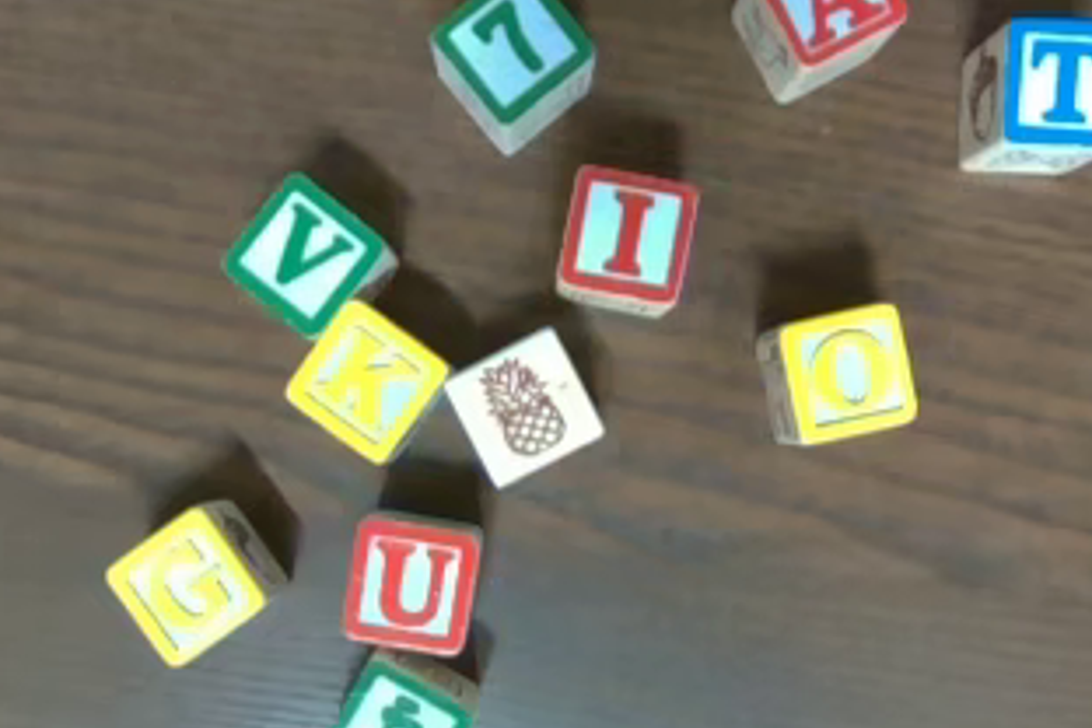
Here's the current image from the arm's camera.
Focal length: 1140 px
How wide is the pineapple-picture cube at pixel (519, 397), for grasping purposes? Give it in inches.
1 inch or so.
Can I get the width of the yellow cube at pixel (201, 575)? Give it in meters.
Best guess: 0.04 meters.
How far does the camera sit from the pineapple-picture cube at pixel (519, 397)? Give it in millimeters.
Looks like 278 millimeters.
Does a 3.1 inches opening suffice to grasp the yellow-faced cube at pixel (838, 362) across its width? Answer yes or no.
Yes.
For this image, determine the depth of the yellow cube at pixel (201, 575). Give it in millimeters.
I'd estimate 282 millimeters.
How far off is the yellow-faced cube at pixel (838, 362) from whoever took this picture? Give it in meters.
That's 0.28 meters.
